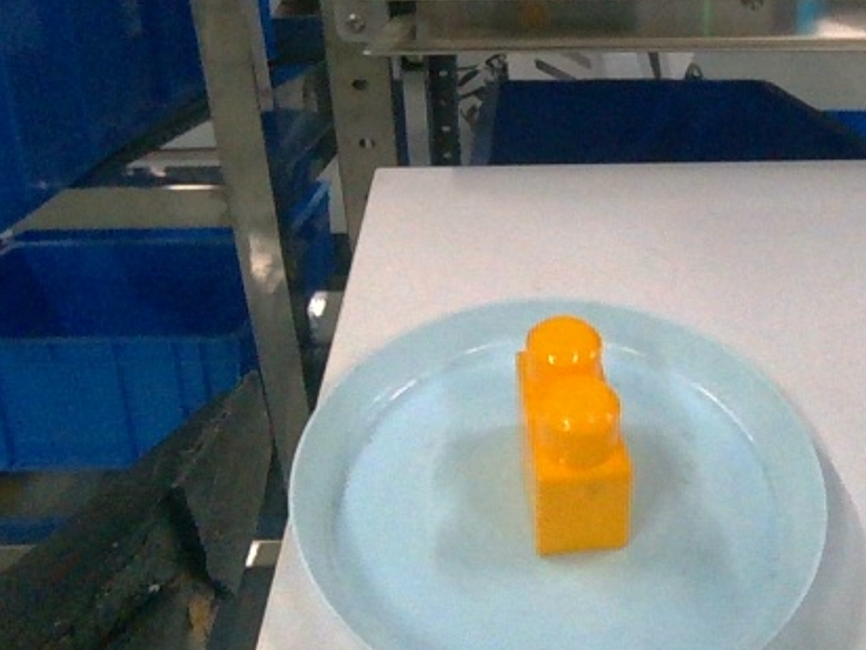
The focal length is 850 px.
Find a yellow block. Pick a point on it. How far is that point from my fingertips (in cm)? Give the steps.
Where the fingertips would meet: pixel (605, 425), depth ≈ 10.0 cm
Yellow block: pixel (572, 442), depth ≈ 25.4 cm
Forward = object depth - fingertip depth = 25.4 - 10.0 = 15.4 cm
Right of the fingertips ≈ 0.3 cm
Down from the fingertips ≈ 4.0 cm
Total distance = √(forward² + right² + down²) = √(15.4² + 0.3² + 4.0²) = 15.9 cm
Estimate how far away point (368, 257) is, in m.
0.444
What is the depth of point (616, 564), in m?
0.274
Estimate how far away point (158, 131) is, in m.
0.797
